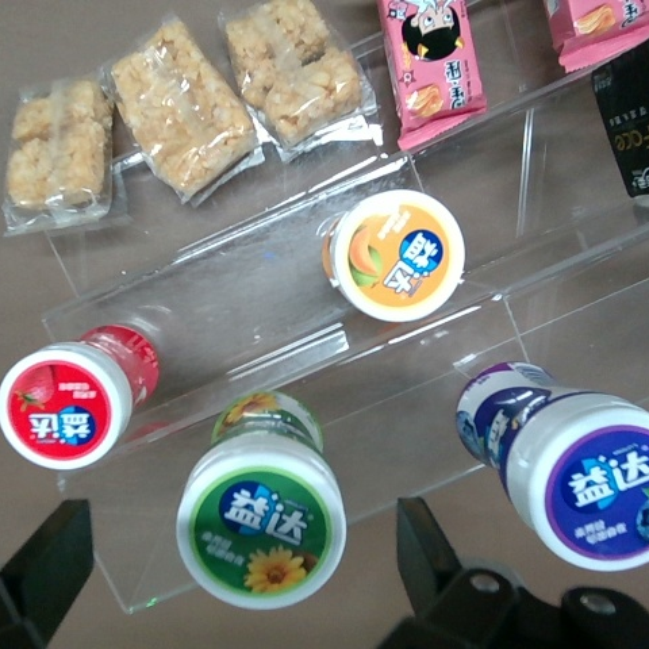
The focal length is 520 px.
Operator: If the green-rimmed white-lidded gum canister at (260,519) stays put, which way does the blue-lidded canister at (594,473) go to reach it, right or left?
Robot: left
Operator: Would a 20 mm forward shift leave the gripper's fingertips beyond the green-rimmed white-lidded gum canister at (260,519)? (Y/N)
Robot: Y
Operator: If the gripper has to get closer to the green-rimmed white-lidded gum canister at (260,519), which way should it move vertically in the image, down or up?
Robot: down
